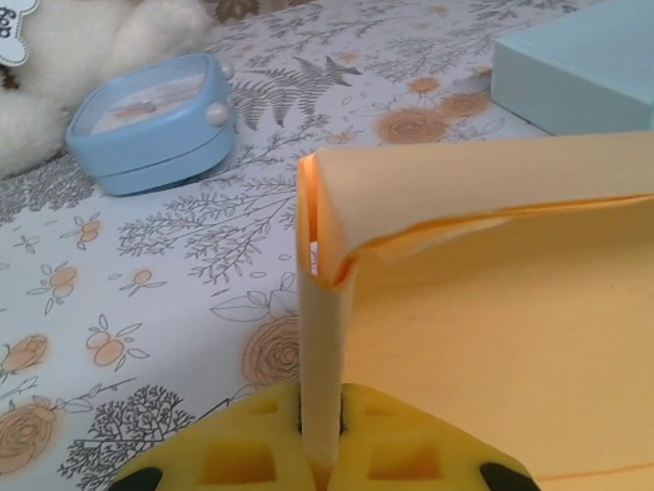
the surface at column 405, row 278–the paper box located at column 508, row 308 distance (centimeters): 3
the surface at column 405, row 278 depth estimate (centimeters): 10
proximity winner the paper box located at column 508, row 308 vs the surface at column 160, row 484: surface at column 160, row 484
